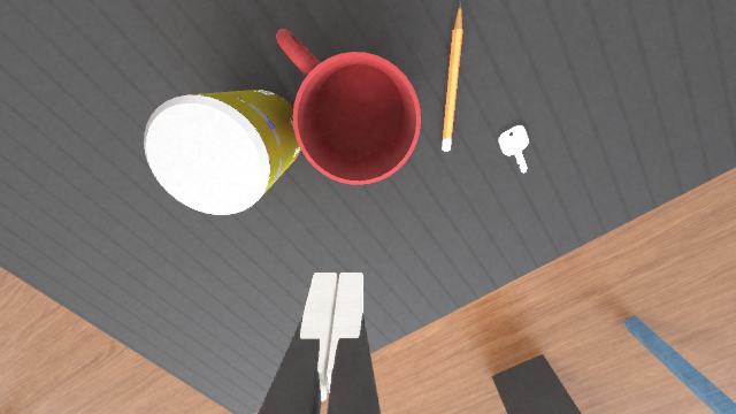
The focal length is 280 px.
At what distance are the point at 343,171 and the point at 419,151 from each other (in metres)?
0.093

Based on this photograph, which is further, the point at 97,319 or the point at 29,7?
the point at 97,319

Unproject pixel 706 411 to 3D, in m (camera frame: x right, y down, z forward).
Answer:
(1.990, 1.200, 1.620)

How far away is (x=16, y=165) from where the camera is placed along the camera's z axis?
0.276 meters

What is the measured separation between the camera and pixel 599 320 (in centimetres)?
131.4

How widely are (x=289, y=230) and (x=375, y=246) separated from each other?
0.326 ft

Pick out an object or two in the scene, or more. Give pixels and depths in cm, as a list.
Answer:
- can (221, 147): 16.1 cm
- mug (352, 114): 25.4 cm
- pencil (452, 81): 24.0 cm
- key (514, 144): 26.8 cm

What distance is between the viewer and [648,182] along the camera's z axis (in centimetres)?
28.8

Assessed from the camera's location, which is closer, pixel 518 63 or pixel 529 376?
pixel 518 63

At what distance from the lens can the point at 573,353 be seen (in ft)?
4.623

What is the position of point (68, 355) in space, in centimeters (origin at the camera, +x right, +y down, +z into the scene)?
(-151.6, 75.4, 139.5)

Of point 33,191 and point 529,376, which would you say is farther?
point 529,376

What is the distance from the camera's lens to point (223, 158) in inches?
6.42

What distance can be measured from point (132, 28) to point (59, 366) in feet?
6.841

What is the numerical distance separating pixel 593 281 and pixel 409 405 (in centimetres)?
116.7

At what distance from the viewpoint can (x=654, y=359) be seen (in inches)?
56.33

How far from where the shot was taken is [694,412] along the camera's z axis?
5.329 ft

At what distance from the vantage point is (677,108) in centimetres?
25.8
